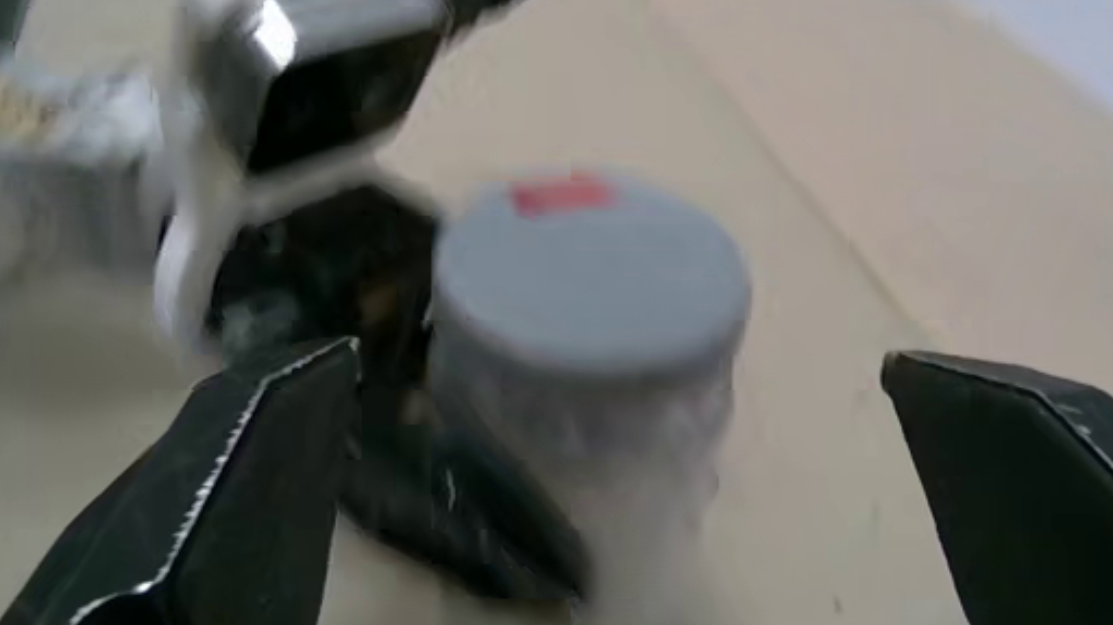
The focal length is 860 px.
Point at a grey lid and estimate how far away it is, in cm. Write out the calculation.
Location: (597, 275)
Edge pixels: (436, 276), (748, 276)
Apparent size = 748 - 436 = 312 px
True size ~ 4.3 cm
Distance from the camera = focal length * true size / apparent size = 860 * 4.3 / 312 = 11.9 cm
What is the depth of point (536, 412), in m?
0.113
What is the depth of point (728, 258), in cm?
12.3
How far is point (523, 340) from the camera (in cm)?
10.7
